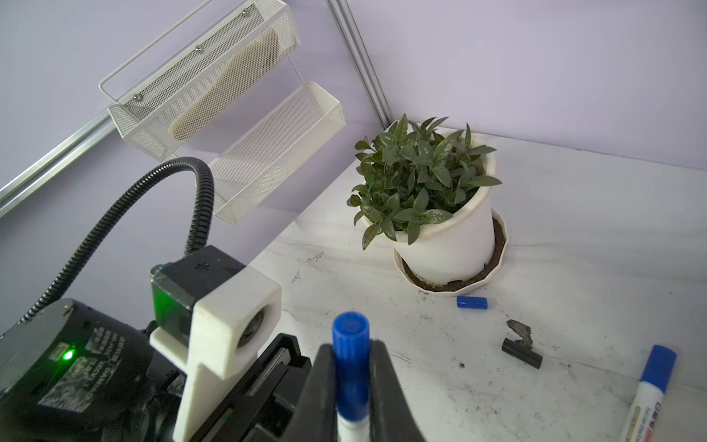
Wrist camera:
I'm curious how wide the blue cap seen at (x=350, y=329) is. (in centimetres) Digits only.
1.1
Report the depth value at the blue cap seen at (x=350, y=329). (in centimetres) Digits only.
8.2
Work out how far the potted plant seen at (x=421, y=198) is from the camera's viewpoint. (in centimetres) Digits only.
23.8
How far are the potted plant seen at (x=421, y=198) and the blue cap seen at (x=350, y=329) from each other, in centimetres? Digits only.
17.7
